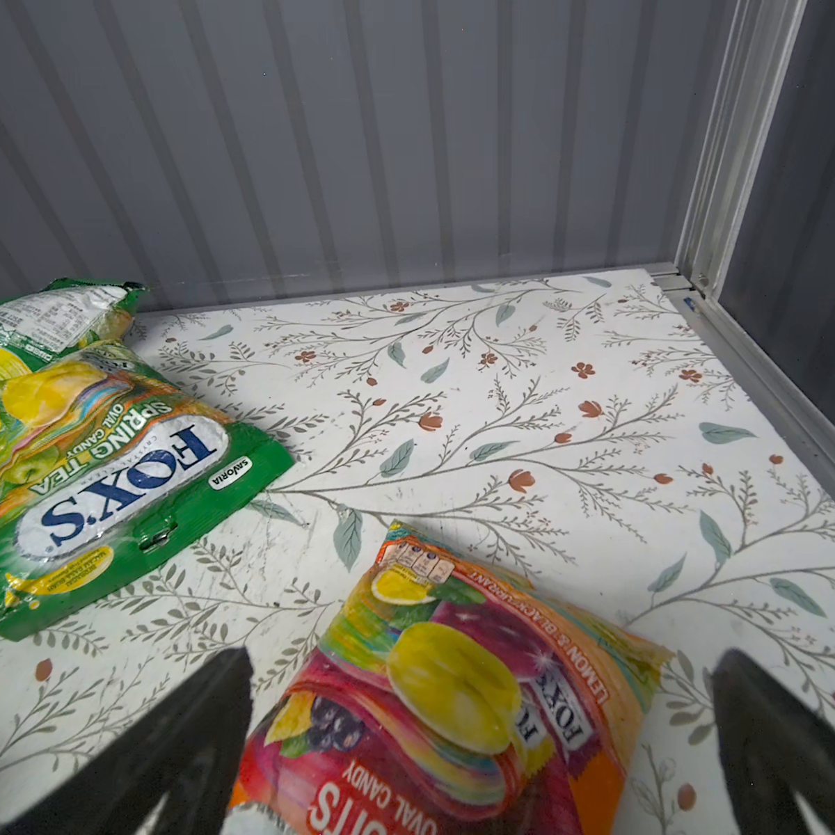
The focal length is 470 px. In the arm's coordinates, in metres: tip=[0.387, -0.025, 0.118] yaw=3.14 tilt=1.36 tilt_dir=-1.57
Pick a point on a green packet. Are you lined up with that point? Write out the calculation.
Green packet: pixel (91, 465)
Where the gripper would land if it went straight down: (492, 797)
Offset right in the image ≈ -0.203 m
Offset up in the image ≈ 0.126 m
Image right, in the arm's axes = (cos(yaw), sin(yaw)) = (cos(3.14), sin(3.14)) = (-1.000, 0.002)
Image up, in the arm's axes = (-sin(yaw), cos(yaw)) = (-0.002, -1.000)
Move = offset right × image right + offset up × image up = -0.203 × (-1.000, 0.002) + 0.126 × (-0.002, -1.000) = (0.203, -0.126) m
New position = tip + move = (0.387, -0.025) + (0.203, -0.126) = (0.590, -0.151) m
Length of the move = √(0.203² + (-0.126)²) = 0.239 m
Lined up (within 0.02 m)? 0.239 ≥ 0.02, so no
